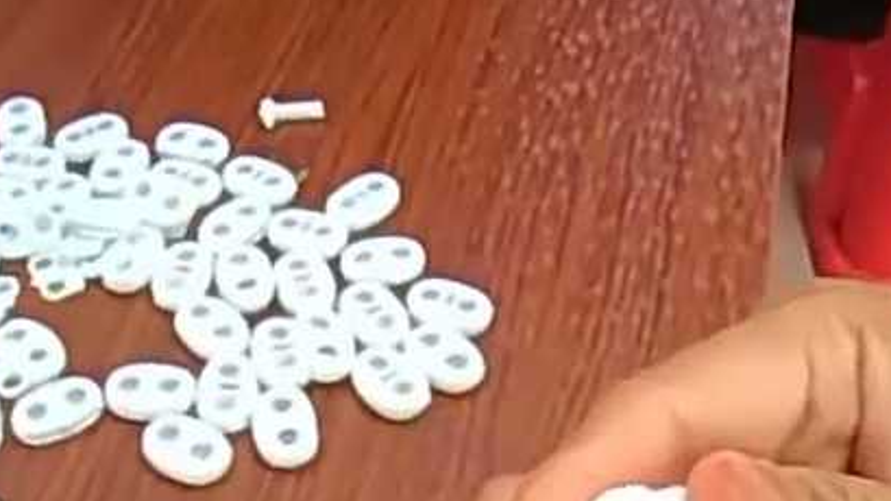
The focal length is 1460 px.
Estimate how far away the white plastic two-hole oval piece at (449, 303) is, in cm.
37.9
